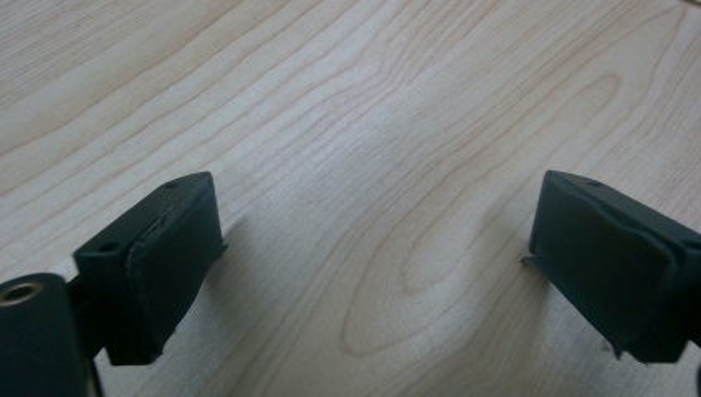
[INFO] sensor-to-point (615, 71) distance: 12 cm
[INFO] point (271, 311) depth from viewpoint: 9 cm
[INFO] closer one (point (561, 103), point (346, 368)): Point (346, 368)
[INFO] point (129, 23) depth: 13 cm
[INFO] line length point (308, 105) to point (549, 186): 8 cm
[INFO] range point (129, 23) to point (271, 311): 12 cm
